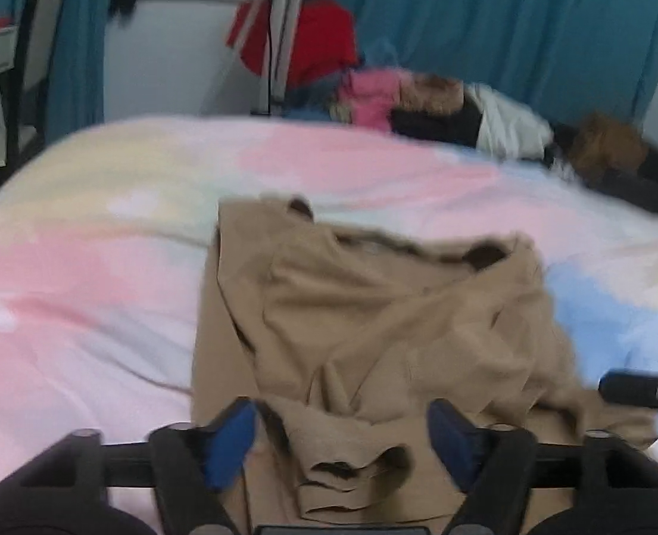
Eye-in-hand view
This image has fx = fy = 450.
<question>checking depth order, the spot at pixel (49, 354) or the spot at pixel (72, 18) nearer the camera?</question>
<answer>the spot at pixel (49, 354)</answer>
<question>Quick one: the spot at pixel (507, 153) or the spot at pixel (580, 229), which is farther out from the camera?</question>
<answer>the spot at pixel (507, 153)</answer>
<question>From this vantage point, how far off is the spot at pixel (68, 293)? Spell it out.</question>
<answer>two hundred eighty-four millimetres</answer>
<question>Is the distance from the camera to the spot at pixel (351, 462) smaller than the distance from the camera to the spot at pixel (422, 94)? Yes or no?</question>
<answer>yes</answer>
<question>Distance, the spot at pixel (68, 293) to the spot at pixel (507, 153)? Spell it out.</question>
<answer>one thousand two hundred thirty-nine millimetres</answer>
